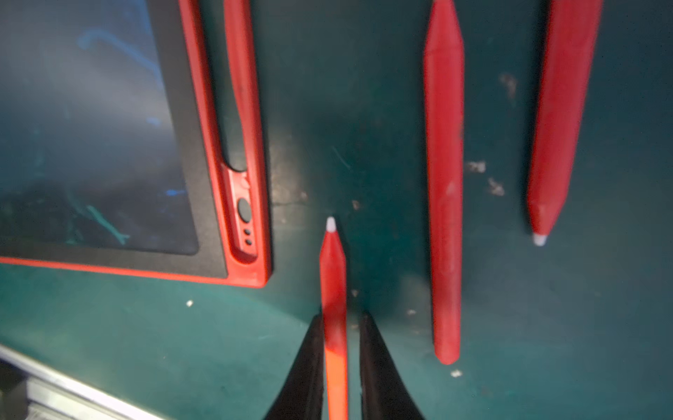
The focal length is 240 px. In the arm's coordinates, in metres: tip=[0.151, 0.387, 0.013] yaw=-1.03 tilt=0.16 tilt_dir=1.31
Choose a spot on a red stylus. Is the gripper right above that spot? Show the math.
Red stylus: at (573, 15)
Going straight down, the gripper lands at: (338, 331)
Offset right in the picture: about 0.053 m
Offset up in the picture: about 0.098 m
Picture right, in the arm's axes = (cos(yaw), sin(yaw)) = (cos(-1.03), sin(-1.03)) = (0.515, -0.857)
Picture up, in the arm's axes = (-sin(yaw), cos(yaw)) = (0.857, 0.515)
Move = offset right * picture right + offset up * picture up = 0.053 * (0.515, -0.857) + 0.098 * (0.857, 0.515) = (0.111, 0.005) m
New position = tip + move = (0.151, 0.387) + (0.111, 0.005) = (0.262, 0.392) m
Distance to move = sqrt(0.111^2 + 0.005^2) = 0.111 m
Lined up (within 0.02 m)? 0.111 >= 0.02, so no
